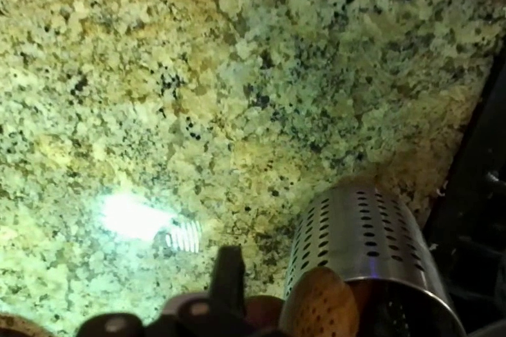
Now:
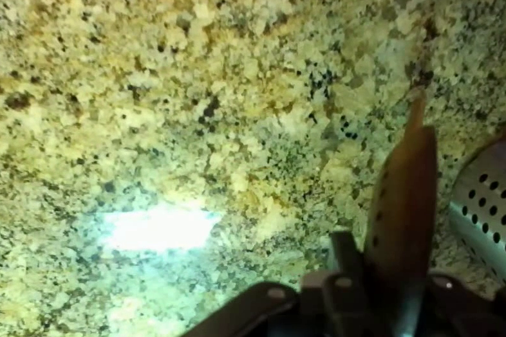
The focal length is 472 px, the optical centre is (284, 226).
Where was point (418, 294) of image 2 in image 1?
on the gripper
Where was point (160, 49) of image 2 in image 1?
[46, 30]
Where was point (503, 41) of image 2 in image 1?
[335, 84]
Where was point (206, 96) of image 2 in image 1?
[77, 73]
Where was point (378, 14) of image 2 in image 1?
[220, 37]
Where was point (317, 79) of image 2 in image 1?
[167, 80]
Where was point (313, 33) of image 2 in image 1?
[165, 41]
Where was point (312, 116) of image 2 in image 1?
[162, 111]
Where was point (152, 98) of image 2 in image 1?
[37, 66]
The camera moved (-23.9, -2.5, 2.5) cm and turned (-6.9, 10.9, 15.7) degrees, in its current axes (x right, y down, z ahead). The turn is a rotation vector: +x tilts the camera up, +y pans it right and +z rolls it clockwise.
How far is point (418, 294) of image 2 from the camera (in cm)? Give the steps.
Same point in image 1: it moves with the camera, so can't triangulate
Depth ≈ 12.5 cm
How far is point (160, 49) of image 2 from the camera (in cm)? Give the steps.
Same point in image 1: (46, 30)
Lens distortion: small
With the camera's turn undone = (46, 30) rotated by (6.9, -10.9, -15.7) degrees = (-163, 28)
Shift in x = -163 − 160 = -323 px
Pixels from centre = -163 − 284 = -447 px
Depth = (focal length × move right − pixels from centre × move ahead) ÷ shift = (472 × (-23.9) − (-447) × 2.5) ÷ (-323) = (-11280.8 − (-1117.5)) ÷ (-323) = -10163.3 ÷ (-323) = 31.5 cm
